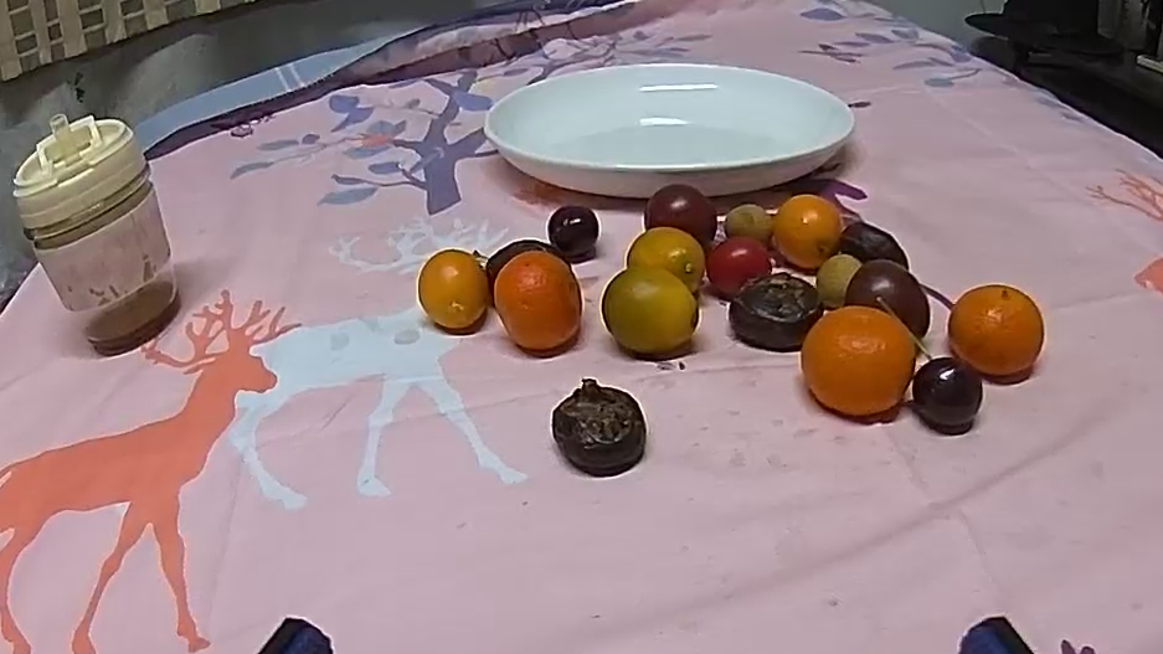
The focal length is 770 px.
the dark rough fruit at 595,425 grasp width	3.3 cm.
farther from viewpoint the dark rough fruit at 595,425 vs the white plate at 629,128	The white plate.
